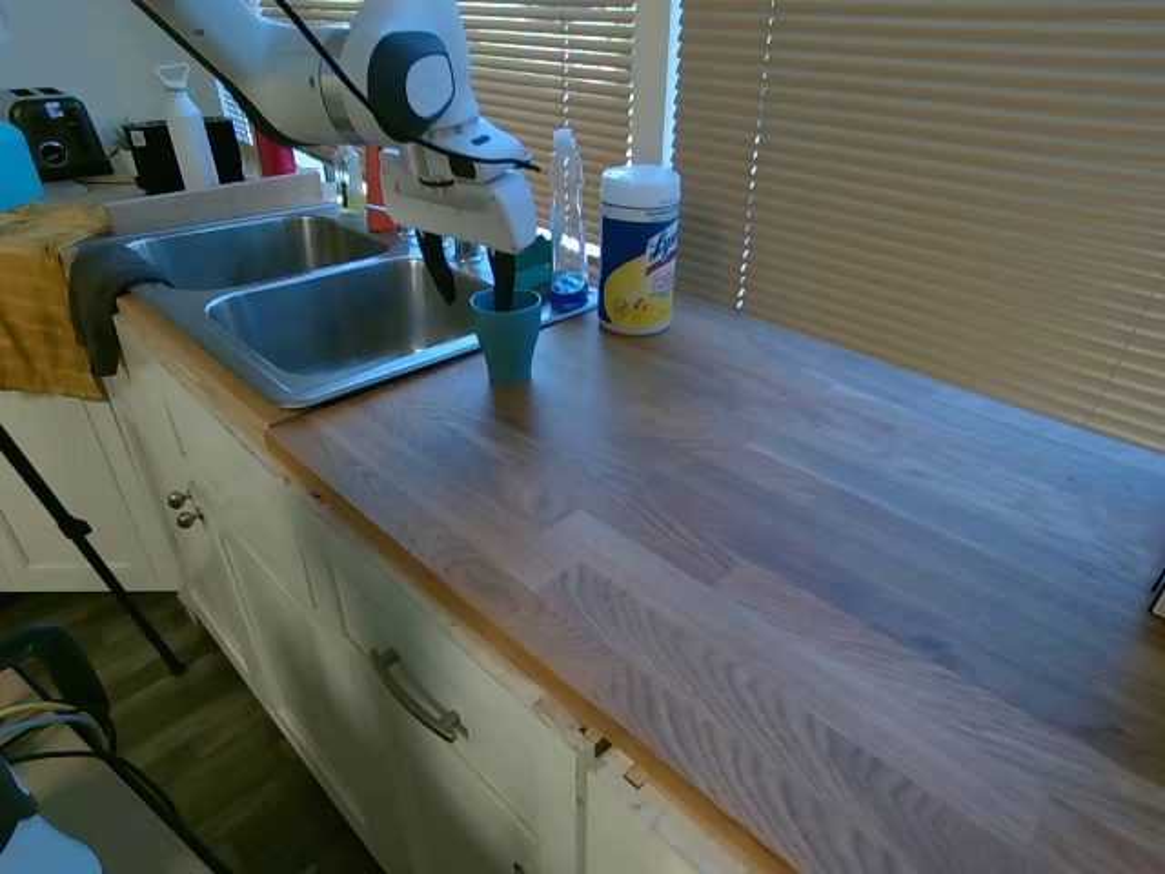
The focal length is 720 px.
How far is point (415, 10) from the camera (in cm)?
60.3
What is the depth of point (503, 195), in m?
0.691
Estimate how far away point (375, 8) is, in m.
0.588
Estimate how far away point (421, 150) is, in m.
0.691
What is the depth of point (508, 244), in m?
0.729
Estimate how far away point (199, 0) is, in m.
0.522
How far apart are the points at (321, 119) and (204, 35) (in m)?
0.097
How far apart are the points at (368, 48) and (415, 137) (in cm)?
7.5
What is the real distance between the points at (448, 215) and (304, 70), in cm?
20.5
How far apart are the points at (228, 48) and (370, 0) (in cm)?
12.1
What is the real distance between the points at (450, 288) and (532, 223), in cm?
17.5
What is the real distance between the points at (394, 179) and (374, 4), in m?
0.206
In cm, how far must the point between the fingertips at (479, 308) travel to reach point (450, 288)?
4.5
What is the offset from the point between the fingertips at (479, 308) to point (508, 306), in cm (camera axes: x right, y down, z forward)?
3.8, 0.4, -3.4
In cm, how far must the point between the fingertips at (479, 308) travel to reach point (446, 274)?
5.5
